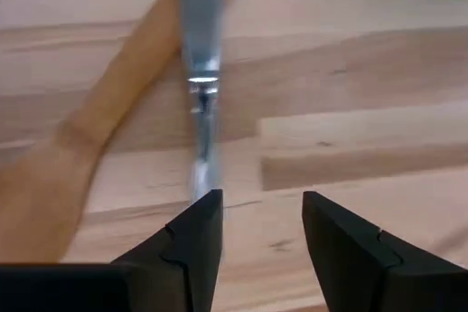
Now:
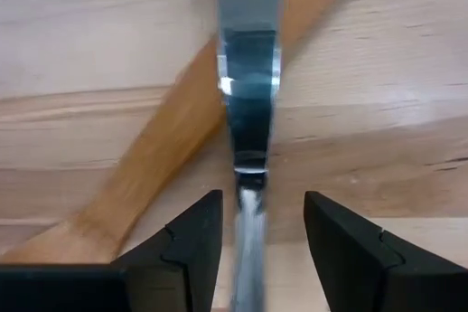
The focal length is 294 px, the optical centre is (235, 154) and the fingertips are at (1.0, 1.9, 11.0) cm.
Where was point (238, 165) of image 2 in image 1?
[196, 77]
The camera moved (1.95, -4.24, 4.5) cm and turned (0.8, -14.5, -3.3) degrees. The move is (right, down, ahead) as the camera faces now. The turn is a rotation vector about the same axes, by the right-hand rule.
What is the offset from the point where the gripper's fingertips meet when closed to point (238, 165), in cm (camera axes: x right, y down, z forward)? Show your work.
In image 1: (196, 77)
Lens distortion: small
With the camera's turn undone = (196, 77) rotated by (-0.8, 14.5, 3.3) degrees = (275, 81)
Disparity in y = 81 - 165 = -84 px
Pixels from centre = 81 - 154 = -73 px
Depth = (focal length * move down - pixels from centre * move ahead) / disparity = (294 * (-4.24) - (-73) * 4.5) / (-84) = (-1246.56 - (-328.5)) / (-84) = -918.06 / (-84) = 10.9 cm
Right of the camera = (x - centre x) * depth / focal length = (238 - 235) * 10.9 / 294 = 0.1 cm
Down from the camera = (y - centre y) * depth / focal length = (165 - 154) * 10.9 / 294 = 0.4 cm
Offset = (right, down, depth) - fingertips = (0.1, 0.4, 10.9) - (1.0, 1.9, 11.0) = (-0.9, -1.5, -0.1) cm
Between the fingers? maybe
